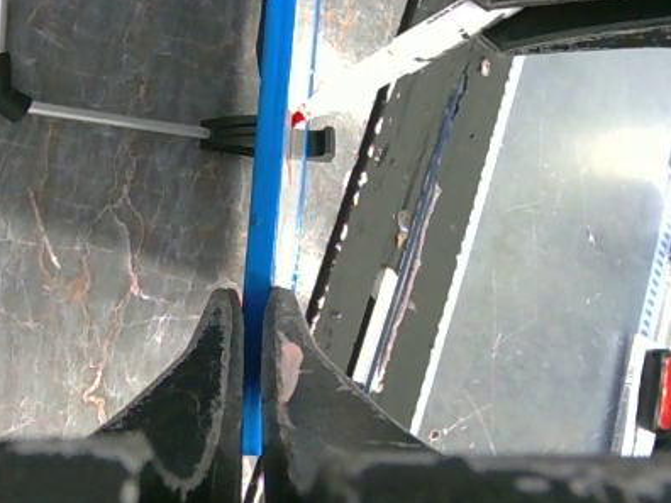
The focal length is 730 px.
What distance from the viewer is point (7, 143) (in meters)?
0.26

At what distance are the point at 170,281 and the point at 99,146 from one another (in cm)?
7.0

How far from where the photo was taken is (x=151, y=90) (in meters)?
0.30

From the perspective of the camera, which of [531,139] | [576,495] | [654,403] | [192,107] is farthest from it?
[654,403]

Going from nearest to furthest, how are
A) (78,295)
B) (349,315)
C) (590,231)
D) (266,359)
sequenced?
(266,359), (78,295), (349,315), (590,231)

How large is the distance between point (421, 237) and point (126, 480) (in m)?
0.43

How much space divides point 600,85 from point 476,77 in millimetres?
201

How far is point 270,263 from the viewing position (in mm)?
142

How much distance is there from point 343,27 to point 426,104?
8.6 centimetres

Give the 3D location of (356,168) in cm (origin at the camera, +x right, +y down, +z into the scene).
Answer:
(1.1, -4.7, 41.6)

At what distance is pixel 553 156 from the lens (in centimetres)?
59.0

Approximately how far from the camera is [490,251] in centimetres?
53.0

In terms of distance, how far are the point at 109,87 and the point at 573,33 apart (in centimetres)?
18.7

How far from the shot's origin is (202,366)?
101 millimetres

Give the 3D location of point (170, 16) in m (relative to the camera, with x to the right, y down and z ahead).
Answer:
(-0.072, -0.102, 0.308)

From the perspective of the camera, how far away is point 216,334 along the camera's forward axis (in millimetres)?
114

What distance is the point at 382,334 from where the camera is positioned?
0.44 m

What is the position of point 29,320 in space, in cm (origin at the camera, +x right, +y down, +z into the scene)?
(-11.9, 2.7, 27.5)

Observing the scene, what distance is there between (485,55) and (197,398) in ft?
1.48

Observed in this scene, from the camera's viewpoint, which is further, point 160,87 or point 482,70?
point 482,70

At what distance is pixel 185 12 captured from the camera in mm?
314

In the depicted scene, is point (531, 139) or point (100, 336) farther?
point (531, 139)

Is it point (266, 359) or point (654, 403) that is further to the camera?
point (654, 403)
